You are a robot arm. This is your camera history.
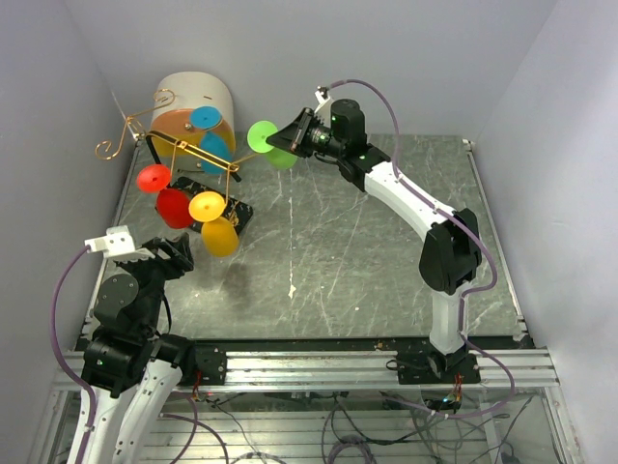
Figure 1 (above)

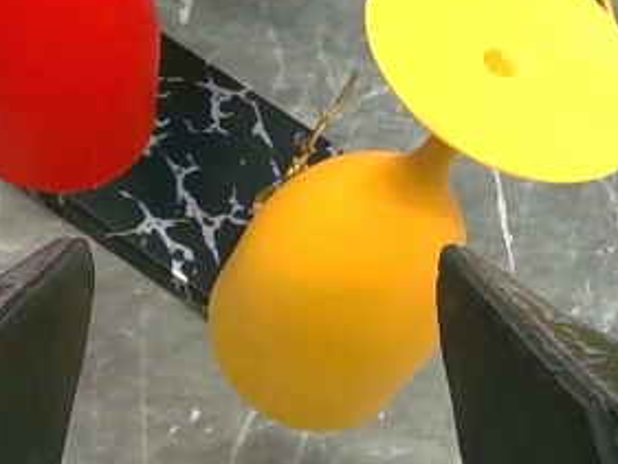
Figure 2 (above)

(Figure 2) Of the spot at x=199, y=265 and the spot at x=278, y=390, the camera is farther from the spot at x=199, y=265.
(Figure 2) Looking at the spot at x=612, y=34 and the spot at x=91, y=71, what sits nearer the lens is the spot at x=612, y=34.
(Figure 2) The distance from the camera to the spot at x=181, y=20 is 57 centimeters.
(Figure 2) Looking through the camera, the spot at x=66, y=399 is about 14 centimeters away.
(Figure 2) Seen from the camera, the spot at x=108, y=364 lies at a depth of 43 centimeters.
